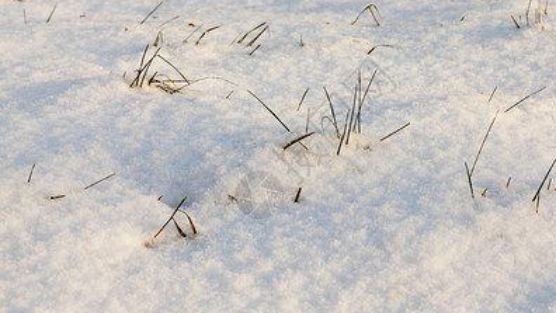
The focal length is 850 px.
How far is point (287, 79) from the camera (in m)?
1.09
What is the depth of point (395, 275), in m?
0.77
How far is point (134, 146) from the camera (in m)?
0.92
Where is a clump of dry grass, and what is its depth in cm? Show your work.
Pixel: (174, 223)
Edges: (146, 246), (187, 214)
Size in the image = √((187 − 146)² + (246 − 214)²) = 52 px
Real size ≈ 4.9 cm
Depth = focal length × real size ÷ size in the image = 850 × 4.9 ÷ 52 = 80.1 cm
